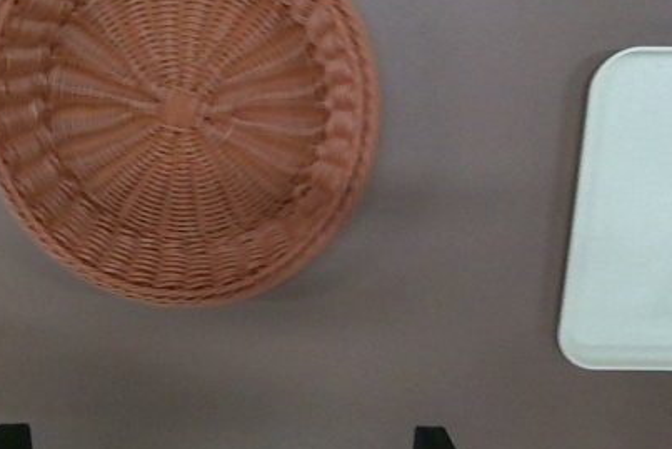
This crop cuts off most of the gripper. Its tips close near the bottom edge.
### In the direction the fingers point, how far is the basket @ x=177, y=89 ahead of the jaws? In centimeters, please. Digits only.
35.6

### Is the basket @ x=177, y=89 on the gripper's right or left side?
left

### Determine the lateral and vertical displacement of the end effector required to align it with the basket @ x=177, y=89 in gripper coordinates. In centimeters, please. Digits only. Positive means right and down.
(-6.2, -10.1)

